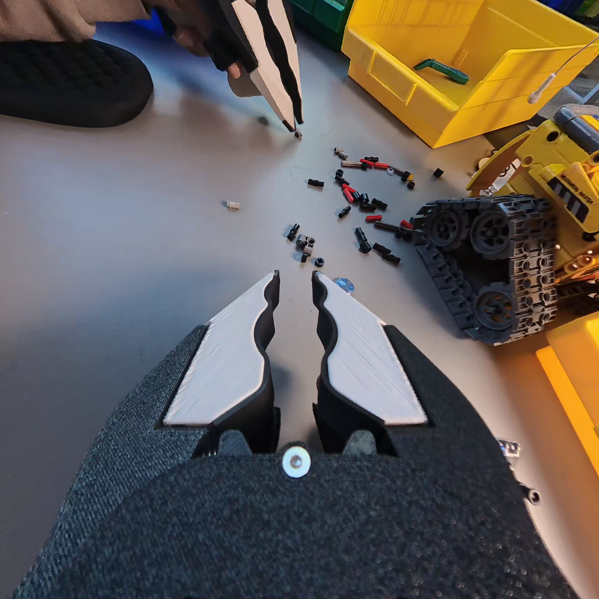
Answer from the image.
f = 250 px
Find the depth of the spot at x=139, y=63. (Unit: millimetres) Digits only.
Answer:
264
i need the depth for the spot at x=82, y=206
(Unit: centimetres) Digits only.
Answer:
19.2
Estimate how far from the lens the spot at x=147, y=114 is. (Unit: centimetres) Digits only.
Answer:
25.5
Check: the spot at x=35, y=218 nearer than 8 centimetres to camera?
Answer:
Nope
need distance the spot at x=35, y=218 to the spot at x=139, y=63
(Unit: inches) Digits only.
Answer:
8.2
